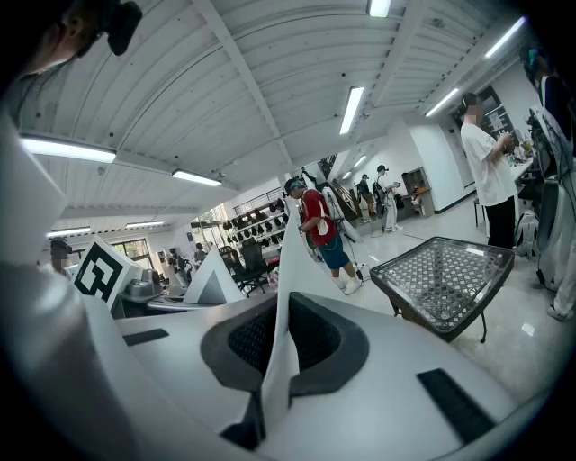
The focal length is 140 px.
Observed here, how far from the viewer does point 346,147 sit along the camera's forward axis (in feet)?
12.002

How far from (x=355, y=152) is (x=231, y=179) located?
4.353 m

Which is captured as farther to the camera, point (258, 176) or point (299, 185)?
point (258, 176)

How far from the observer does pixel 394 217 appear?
10.222 feet

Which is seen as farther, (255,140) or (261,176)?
(261,176)

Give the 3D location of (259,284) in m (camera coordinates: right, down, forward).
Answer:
(-0.651, 1.254, 2.749)

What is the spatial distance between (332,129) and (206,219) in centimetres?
490.1

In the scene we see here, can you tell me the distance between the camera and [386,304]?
1196 mm

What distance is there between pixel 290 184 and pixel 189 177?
74.89 inches

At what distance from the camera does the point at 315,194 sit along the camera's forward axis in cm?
157.5

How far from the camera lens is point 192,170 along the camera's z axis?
2.444 meters

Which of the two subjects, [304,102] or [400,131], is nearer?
[304,102]

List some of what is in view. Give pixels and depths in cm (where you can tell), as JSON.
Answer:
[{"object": "cloth", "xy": [318, 209], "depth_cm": 151.7}, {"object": "table", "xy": [445, 275]}]

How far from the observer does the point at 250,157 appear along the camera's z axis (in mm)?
2991

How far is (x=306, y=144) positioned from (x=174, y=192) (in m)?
3.714

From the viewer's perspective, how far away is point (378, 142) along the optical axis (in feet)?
12.624

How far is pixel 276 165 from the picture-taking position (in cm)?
395.7

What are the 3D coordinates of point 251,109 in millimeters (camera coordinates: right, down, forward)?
(-579, -1753, 1638)
